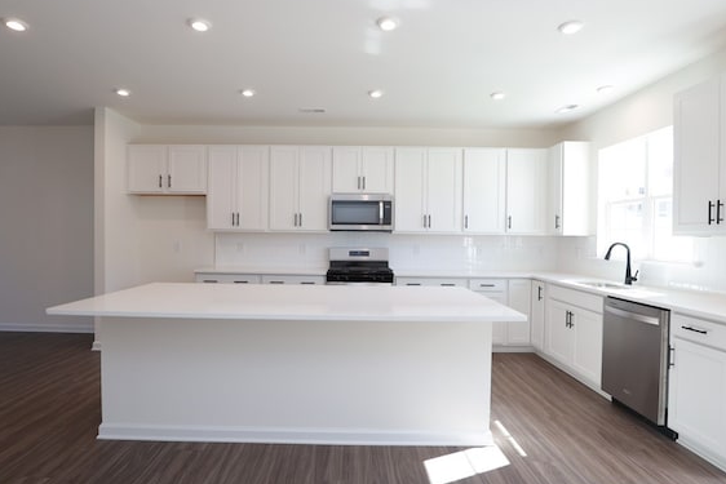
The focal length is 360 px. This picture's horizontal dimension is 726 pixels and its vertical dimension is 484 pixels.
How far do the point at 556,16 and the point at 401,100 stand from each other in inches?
63.9

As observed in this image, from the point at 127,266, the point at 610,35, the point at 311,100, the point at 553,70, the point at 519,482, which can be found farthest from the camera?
the point at 127,266

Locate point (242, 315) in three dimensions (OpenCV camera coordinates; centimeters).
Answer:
(-64, 39, 186)

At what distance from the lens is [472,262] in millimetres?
4739

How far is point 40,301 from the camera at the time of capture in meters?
4.65

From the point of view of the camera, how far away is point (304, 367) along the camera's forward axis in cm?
230

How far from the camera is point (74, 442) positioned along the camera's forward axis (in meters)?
2.22

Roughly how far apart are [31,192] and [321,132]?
401 centimetres

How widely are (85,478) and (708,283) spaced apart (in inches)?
169

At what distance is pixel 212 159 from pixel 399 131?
2398mm

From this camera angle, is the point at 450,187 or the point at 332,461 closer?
the point at 332,461

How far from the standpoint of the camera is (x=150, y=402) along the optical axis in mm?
2291

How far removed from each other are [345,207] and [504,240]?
213 cm

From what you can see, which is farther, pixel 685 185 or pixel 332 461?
pixel 685 185

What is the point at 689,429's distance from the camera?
2313 millimetres

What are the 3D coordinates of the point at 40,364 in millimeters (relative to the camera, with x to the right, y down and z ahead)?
(-3279, 1245, 3508)

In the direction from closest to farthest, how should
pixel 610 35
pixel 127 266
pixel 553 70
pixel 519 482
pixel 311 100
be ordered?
pixel 519 482, pixel 610 35, pixel 553 70, pixel 311 100, pixel 127 266

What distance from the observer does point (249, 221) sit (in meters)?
4.32

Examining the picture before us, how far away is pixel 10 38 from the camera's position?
95.0 inches

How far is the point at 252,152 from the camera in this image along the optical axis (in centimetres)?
430

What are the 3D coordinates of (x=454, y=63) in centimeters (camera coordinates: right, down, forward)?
(71, -141, 283)

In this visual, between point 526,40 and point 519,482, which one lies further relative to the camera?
point 526,40

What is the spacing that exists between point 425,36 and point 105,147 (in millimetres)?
3672
